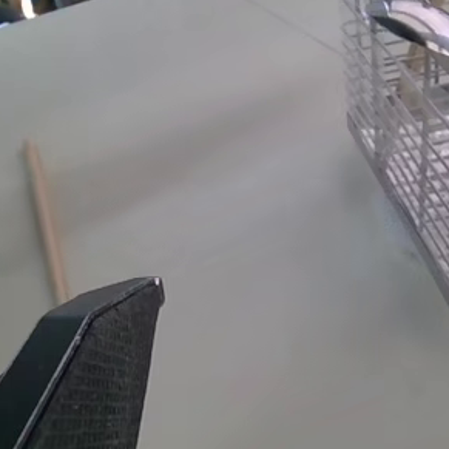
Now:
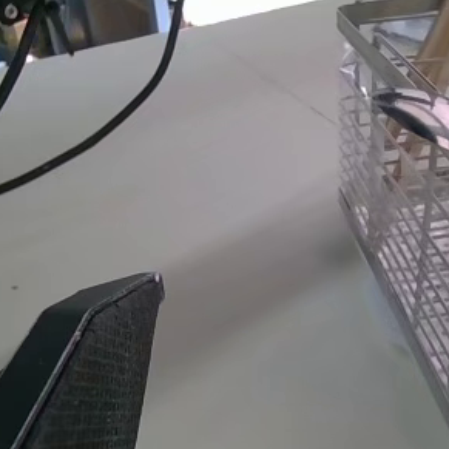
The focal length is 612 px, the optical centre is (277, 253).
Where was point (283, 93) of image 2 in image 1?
[286, 28]
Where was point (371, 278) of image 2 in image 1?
[380, 192]
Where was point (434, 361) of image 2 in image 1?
[440, 261]
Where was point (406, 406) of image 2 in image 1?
[415, 303]
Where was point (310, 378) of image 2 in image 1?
[326, 285]
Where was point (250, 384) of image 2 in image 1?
[272, 294]
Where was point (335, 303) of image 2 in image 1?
[346, 218]
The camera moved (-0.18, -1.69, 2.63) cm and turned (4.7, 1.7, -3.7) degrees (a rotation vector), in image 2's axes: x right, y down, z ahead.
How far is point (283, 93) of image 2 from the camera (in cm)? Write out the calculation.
Same point in image 1: (286, 28)
Lens distortion: small
Without the rotation = (286, 28) rotated by (-4.7, -1.7, 3.7) degrees = (280, 84)
Disparity in y = 84 - 93 = -9 px, too small to triangulate
Depth: about 58.3 cm
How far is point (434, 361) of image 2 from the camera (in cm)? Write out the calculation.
Same point in image 1: (440, 261)
Lens distortion: small
Without the rotation = (440, 261) rotated by (-4.7, -1.7, 3.7) degrees = (419, 321)
Disparity in y = 321 - 361 = -40 px
Pixels from centre = 321 - 253 = 68 px
Depth = (focal length * move down - pixels from centre * move ahead) / disparity = (612 * (-1.69) - 68 * 2.63) / (-40) = (-1034.28 - 178.84) / (-40) = -1213.12 / (-40) = 30.3 cm
